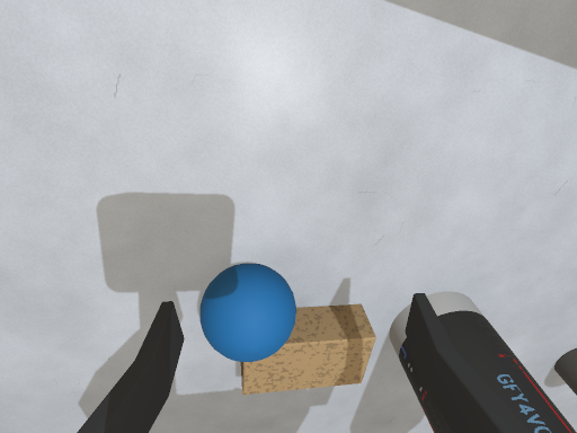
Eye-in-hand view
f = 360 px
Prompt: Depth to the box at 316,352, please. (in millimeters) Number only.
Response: 182

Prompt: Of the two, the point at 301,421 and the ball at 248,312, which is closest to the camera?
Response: ball at 248,312

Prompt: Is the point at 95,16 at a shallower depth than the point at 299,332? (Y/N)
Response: Y

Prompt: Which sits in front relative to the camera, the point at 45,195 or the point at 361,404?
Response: point at 45,195

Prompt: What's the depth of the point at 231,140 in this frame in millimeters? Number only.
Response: 142

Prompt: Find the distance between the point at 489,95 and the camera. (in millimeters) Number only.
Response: 149

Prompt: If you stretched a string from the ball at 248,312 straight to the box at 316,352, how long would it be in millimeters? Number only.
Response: 58

